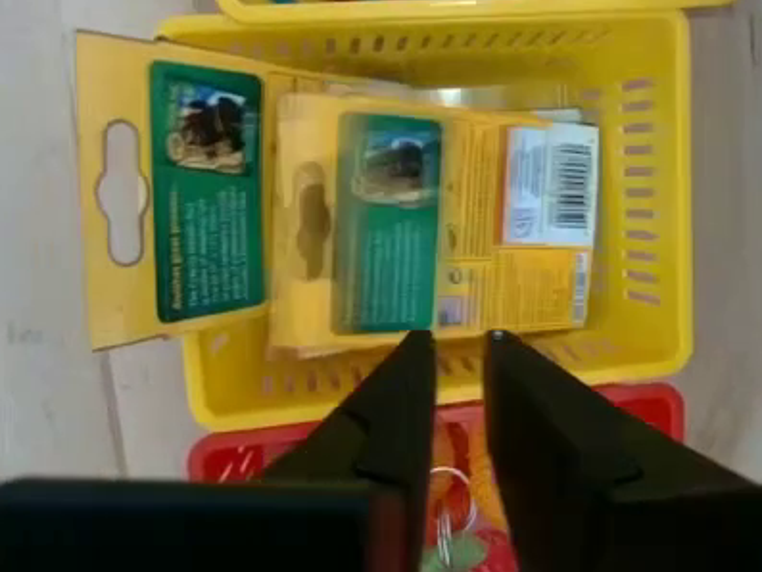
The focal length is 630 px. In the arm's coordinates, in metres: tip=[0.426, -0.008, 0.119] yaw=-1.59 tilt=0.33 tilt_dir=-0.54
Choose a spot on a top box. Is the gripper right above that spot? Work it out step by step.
Top box: pixel (428, 229)
Going straight down, the gripper lands at: (392, 294)
Gap right in the image ≈ 0.012 m
Gap up in the image ≈ 0.019 m
Image right, in the arm's axes = (cos(yaw), sin(yaw)) = (cos(-1.59), sin(-1.59)) = (-0.019, -1.000)
Image up, in the arm's axes = (-sin(yaw), cos(yaw)) = (1.000, -0.019)
Move = gap right · image right + gap up · image up = 0.012 · (-0.019, -1.000) + 0.019 · (1.000, -0.019) = (0.019, -0.012) m
Goal = tip + move = (0.426, -0.008) + (0.019, -0.012) = (0.445, -0.020) m
Length of the move = √(0.019² + (-0.012)²) = 0.022 m
Lined up (within 0.02 m)? 0.022 ≥ 0.02, so no
